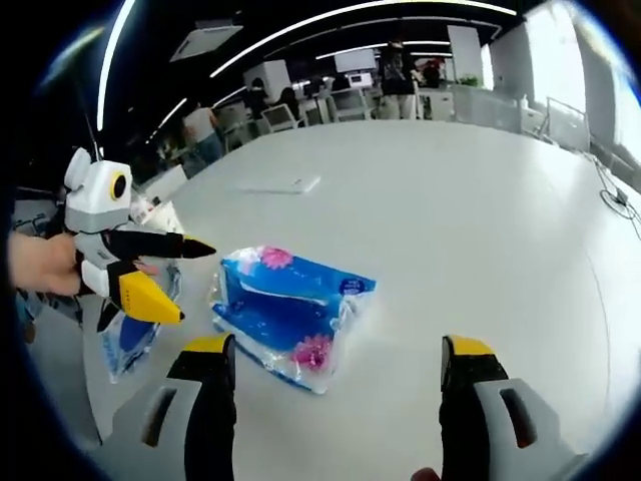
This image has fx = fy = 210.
is pixel column 245, row 222 behind pixel column 248, row 132 depth-wise
Write 1 for yes and 0 for no.
Answer: 0
Any idea how far pixel column 385, row 103 is from pixel column 350, row 99, in m?
Answer: approx. 0.42 m
How much distance separates the camera from pixel column 350, row 99, in m?
Answer: approx. 2.09 m
Find the distance between pixel column 338, row 193 and the camera. In m, please.
Answer: approx. 0.31 m
Give the depth of pixel column 386, row 129 relative to the camera. In m, please.
Answer: approx. 0.57 m
Find out if pixel column 171, row 159 is farther than 6.4 m from the camera
Write 1 for yes and 0 for no.
Answer: 0
Estimate the camera's range to pixel column 385, row 103. In m, please.
Answer: approx. 2.06 m
